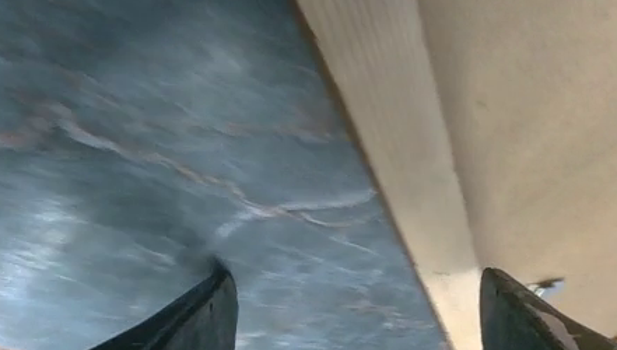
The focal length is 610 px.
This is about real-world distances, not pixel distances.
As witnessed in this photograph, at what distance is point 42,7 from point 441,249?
12.6 cm

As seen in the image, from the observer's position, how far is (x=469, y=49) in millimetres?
121

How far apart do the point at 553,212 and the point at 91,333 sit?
13.6cm

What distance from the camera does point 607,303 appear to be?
264 mm

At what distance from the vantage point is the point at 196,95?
4.20 inches

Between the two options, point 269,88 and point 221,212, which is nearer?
point 269,88

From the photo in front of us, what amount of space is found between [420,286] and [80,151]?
0.122 meters

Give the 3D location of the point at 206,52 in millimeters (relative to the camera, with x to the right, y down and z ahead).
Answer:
(-16, -20, 101)

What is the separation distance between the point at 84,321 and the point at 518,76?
0.371ft

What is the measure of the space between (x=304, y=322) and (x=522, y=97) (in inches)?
3.64

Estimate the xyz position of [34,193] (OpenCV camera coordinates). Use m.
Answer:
(-0.048, 0.003, 0.110)

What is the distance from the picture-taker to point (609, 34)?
13.1cm

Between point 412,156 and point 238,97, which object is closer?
point 238,97

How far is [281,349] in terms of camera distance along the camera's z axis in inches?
7.47

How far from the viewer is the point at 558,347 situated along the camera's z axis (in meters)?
0.090

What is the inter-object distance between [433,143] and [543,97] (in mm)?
29

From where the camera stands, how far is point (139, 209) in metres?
0.122

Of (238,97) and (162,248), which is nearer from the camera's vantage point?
(238,97)

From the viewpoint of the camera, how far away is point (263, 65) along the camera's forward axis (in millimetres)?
107

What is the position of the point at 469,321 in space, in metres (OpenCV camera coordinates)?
(0.062, 0.056, 0.226)

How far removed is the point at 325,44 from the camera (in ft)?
0.355
